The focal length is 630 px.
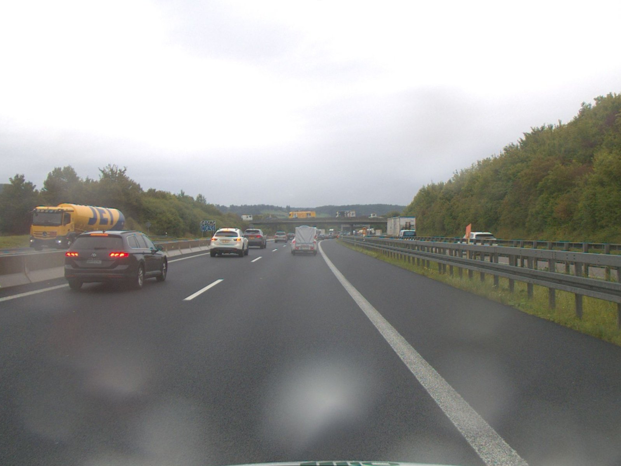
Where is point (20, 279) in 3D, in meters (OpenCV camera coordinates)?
(-7.65, 1.17, 16.63)

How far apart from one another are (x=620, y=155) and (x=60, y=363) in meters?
45.5

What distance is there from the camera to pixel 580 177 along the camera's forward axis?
5189 centimetres

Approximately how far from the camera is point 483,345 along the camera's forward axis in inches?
344

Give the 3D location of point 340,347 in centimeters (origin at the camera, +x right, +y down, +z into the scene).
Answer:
(40, 146, 834)

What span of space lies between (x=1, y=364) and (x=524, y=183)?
2418 inches

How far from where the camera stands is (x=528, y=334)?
9.63 m

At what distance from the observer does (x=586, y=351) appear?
832 centimetres

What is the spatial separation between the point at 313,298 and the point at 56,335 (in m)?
6.72

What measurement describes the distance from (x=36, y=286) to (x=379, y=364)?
1280 centimetres

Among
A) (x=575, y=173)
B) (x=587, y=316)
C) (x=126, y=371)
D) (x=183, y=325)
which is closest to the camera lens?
(x=126, y=371)

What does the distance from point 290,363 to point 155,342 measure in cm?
230

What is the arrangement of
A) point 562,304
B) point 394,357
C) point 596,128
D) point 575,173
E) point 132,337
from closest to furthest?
point 394,357, point 132,337, point 562,304, point 575,173, point 596,128

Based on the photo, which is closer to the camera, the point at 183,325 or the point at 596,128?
the point at 183,325

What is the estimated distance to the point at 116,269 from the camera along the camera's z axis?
14840 mm

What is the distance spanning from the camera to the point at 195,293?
15715 millimetres

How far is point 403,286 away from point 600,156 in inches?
1485

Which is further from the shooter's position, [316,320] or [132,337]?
[316,320]

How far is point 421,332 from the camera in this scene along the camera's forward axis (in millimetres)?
9756

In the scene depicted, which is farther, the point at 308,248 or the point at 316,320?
the point at 308,248

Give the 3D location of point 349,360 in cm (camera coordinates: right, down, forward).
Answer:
(47, 147, 762)

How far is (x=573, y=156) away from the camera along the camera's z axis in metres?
60.8

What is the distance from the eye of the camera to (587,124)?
59.4m
